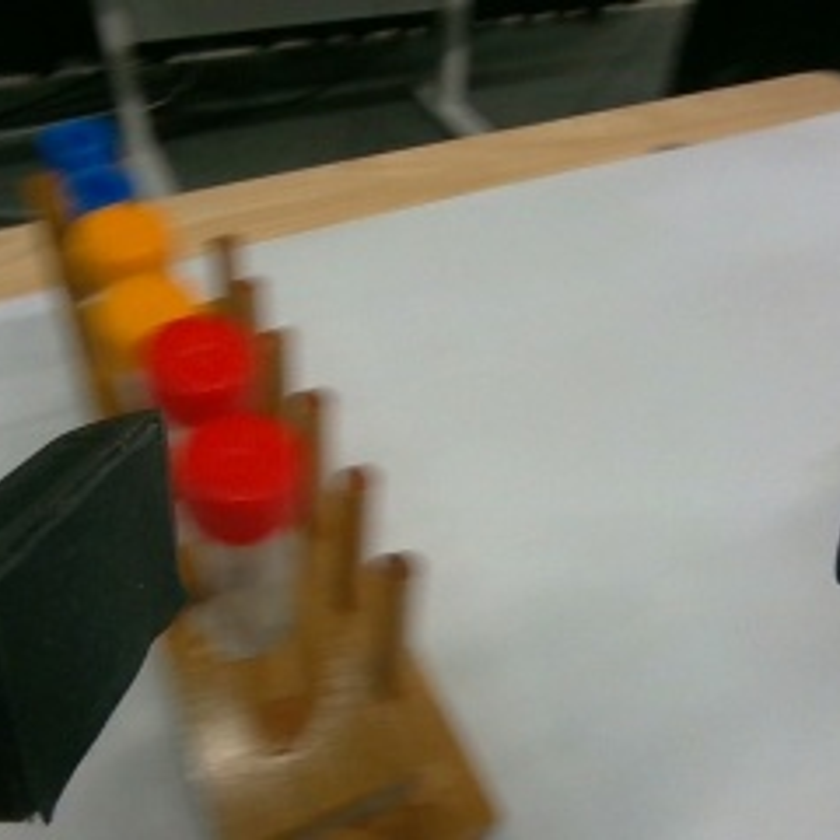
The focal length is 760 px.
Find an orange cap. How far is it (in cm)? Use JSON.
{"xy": [113, 246], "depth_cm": 17.2}
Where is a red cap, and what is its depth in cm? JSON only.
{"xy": [197, 351], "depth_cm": 14.3}
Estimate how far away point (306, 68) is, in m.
2.038
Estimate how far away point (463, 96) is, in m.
1.979
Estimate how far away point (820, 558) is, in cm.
28.1
